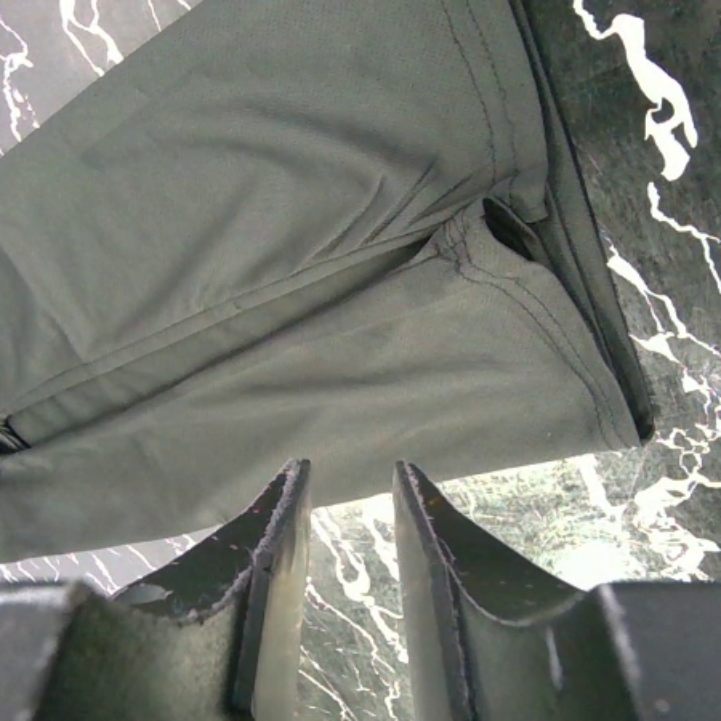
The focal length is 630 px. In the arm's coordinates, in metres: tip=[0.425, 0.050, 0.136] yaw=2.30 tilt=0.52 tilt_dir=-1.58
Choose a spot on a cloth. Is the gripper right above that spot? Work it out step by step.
Cloth: at (303, 236)
Going straight down, the gripper lands at: (472, 296)
Gap right in the picture ≈ -0.073 m
Gap up in the picture ≈ 0.016 m
Picture right, in the arm's axes = (cos(yaw), sin(yaw)) = (cos(2.30), sin(2.30)) = (-0.666, 0.746)
Picture up, in the arm's axes = (-sin(yaw), cos(yaw)) = (-0.746, -0.666)
Move = gap right * picture right + gap up * picture up = -0.073 * (-0.666, 0.746) + 0.016 * (-0.746, -0.666) = (0.037, -0.065) m
Goal = tip + move = (0.425, 0.050) + (0.037, -0.065) = (0.462, -0.015) m
Length of the move = sqrt(0.037^2 + (-0.065)^2) = 0.075 m
Lined up (within 0.02 m)? 0.075 >= 0.02, so no
